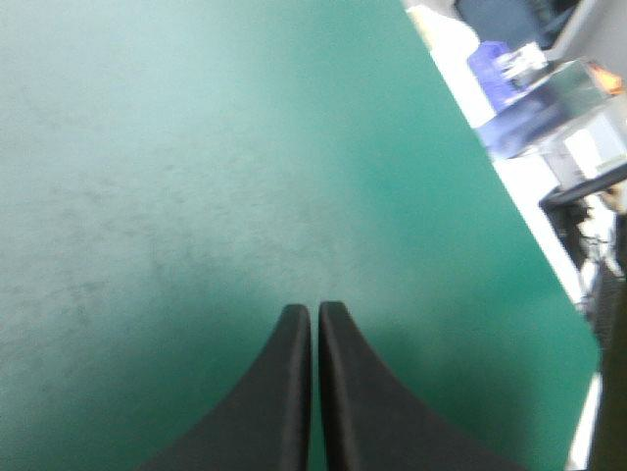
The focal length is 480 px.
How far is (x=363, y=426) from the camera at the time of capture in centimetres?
6.8

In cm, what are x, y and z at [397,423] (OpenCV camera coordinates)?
(1.2, 3.0, 6.8)

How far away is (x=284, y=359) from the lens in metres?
0.089

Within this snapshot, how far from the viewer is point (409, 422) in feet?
0.226

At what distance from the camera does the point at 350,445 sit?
64 mm

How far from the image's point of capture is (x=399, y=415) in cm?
7.1

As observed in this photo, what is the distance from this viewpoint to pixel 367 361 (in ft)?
0.292

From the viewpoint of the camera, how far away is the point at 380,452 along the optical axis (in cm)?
6.1

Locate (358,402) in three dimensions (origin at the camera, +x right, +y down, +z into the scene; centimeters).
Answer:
(0.7, 2.9, 7.4)

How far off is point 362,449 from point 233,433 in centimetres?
1.8

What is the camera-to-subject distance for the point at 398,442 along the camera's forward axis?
0.208ft

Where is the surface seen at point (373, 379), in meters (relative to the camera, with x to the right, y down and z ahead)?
(0.011, 0.028, 0.082)

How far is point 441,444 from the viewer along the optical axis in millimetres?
63
